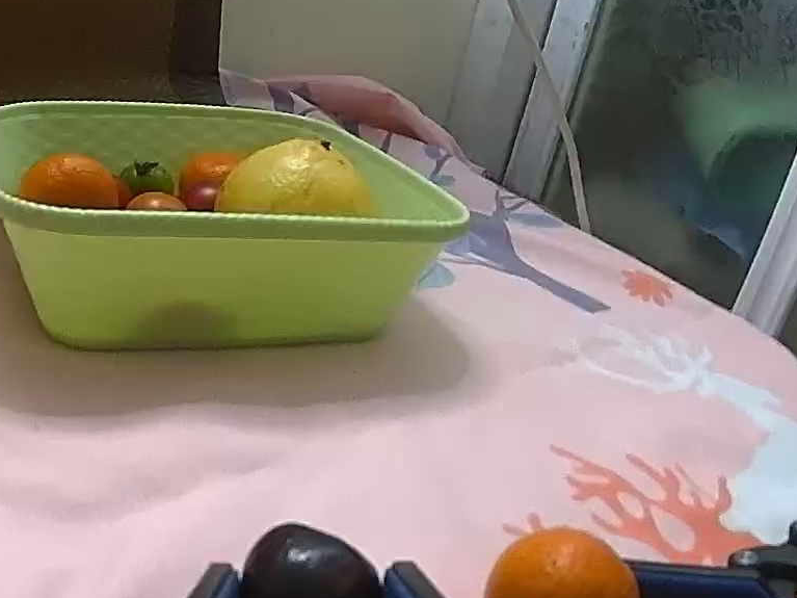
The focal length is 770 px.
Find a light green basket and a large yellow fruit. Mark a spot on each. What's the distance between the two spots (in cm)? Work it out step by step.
Light green basket: pixel (109, 281), depth ≈ 22.3 cm
Large yellow fruit: pixel (300, 173), depth ≈ 27.0 cm
Difference across the image ≈ 7.2 cm
Depth difference = 27.0 - 22.3 = 4.7 cm
Straight-line distance = sqrt(difference across the image^2 + depth difference^2) = sqrt(7.2^2 + 4.7^2) = 8.6 cm
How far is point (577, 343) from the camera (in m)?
0.321
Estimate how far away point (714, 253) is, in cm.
55.2
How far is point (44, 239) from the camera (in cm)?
21.0
